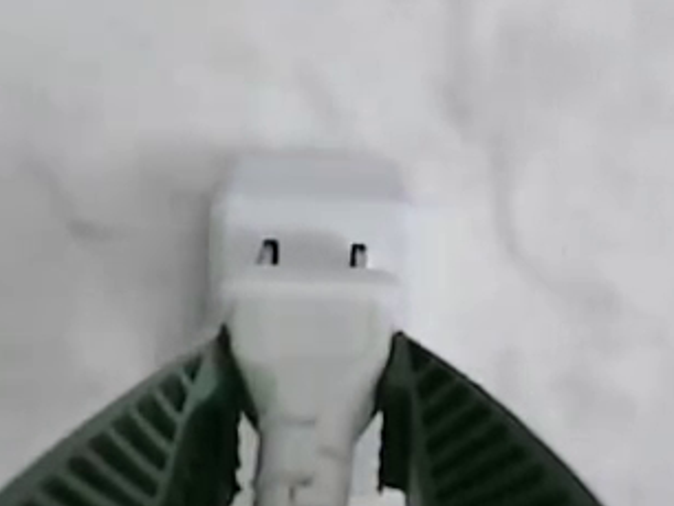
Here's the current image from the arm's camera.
Query: Tell me the distance from the viewpoint to the white two-prong plug located at x=309, y=421. Use centimeters. Round it.
Result: 12
Query: Checking: how far is point x=25, y=421 from my camera right now? Use centimeters. Round it.
Result: 16
Query: Find the depth of point x=578, y=394. Use centimeters. Round it.
Result: 16
Query: What's the distance to point x=523, y=267 from the camera position? Use centimeters. Round it.
Result: 15
Query: What depth does the camera see point x=188, y=47 at? Use centimeters. Round it.
Result: 14
